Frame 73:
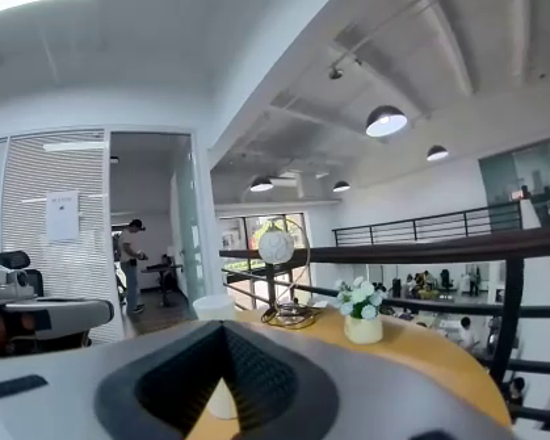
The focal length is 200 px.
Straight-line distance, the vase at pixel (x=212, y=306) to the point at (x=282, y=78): 1350 mm.
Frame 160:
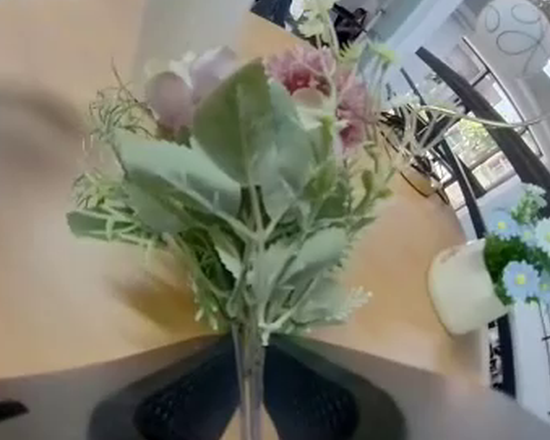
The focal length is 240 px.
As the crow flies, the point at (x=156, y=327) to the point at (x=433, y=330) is 280 mm.
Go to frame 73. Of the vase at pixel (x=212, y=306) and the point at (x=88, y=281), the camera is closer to the vase at pixel (x=212, y=306).
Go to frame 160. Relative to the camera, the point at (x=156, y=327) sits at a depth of 113 mm.
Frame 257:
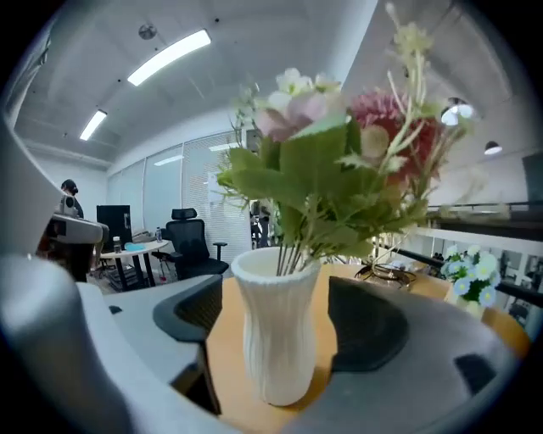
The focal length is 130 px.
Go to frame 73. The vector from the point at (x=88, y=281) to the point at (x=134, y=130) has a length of 1450 mm.
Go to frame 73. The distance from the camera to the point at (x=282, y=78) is 1131 mm.
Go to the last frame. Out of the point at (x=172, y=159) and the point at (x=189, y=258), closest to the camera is the point at (x=189, y=258).
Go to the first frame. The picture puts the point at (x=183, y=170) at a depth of 2074 mm.
